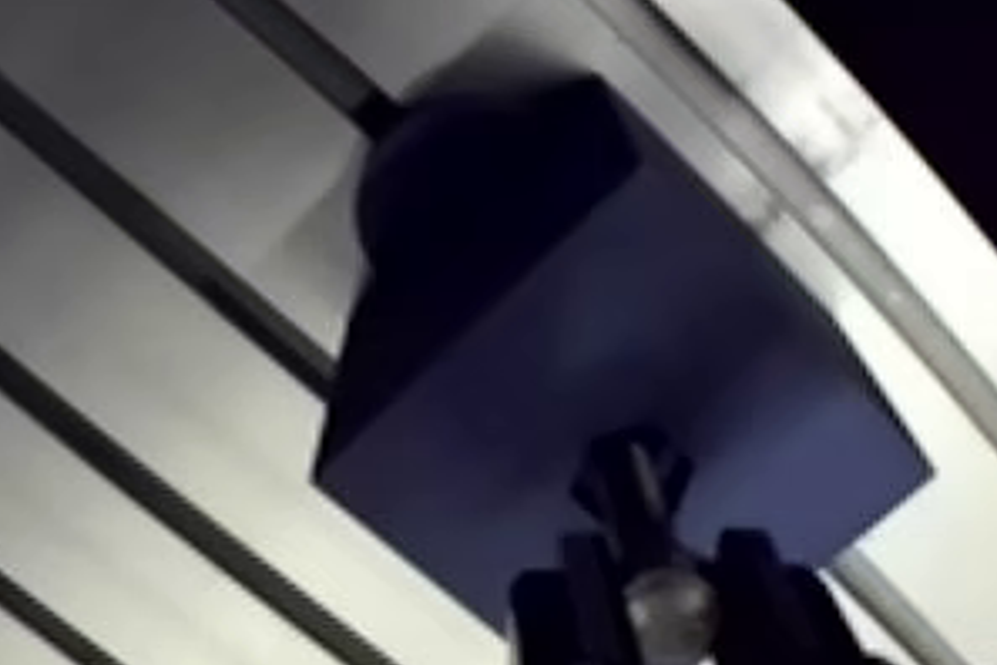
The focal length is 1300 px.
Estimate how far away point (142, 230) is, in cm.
26.9
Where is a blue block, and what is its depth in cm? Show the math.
Position in the image: (532, 317)
Edge pixels: (404, 555), (739, 220)
Span in the image = √((739 - 404)² + (555 - 220)²) = 474 px
Real span ≈ 7.6 cm
Distance = focal length × real span / span in the image = 1300 × 7.6 / 474 = 20.8 cm
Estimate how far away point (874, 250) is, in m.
0.26
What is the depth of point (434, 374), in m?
0.20
